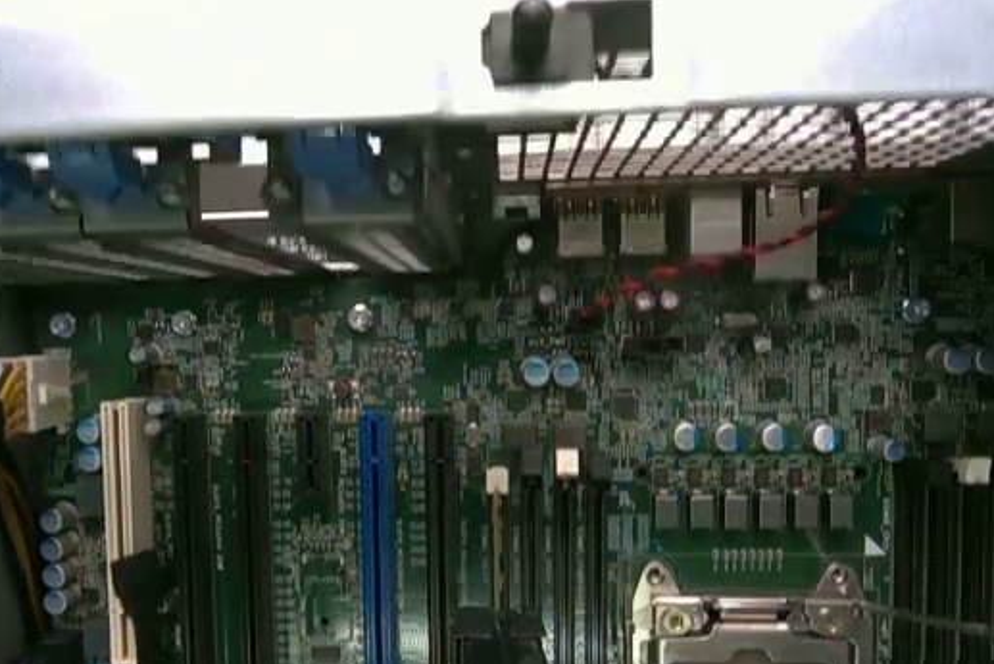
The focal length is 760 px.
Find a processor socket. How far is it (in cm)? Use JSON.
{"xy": [791, 657], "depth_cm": 23.1}
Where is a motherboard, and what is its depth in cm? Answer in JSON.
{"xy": [675, 468], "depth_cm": 23.6}
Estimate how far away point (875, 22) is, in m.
0.084
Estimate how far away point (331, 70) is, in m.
0.089
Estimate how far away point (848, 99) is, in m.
0.085
